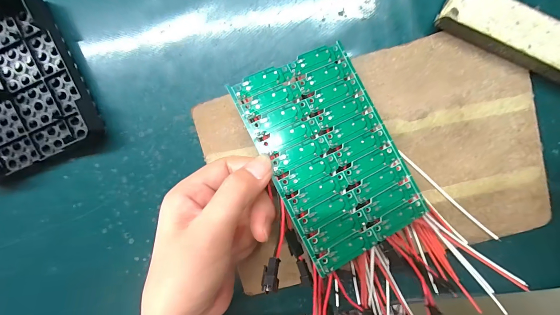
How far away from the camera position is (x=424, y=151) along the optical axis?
0.677ft

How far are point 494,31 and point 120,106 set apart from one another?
284mm

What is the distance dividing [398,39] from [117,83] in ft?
0.743

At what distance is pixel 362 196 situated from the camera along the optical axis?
0.178 metres

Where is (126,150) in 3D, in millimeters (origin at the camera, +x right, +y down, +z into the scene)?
(-126, -6, 213)

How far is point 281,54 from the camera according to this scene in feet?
0.669

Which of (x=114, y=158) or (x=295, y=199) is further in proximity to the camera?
(x=114, y=158)

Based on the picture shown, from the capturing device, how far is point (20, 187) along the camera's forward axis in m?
0.218

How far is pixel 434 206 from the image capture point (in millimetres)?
211

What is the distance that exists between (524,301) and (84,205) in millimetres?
1565

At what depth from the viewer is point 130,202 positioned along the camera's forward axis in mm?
222

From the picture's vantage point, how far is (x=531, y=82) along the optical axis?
7.77 inches

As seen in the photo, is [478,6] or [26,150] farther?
[26,150]

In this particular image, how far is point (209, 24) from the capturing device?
201 mm

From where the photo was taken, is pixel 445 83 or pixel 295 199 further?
pixel 445 83

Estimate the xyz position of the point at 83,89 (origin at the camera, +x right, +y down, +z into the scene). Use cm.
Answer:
(-15.4, -5.3, 20.3)

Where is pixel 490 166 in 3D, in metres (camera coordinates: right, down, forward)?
(0.168, 0.007, 0.207)

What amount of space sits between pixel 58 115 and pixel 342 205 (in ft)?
0.746

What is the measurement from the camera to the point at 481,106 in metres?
0.202

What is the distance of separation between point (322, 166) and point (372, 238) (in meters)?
0.059

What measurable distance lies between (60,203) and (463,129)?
0.337 m
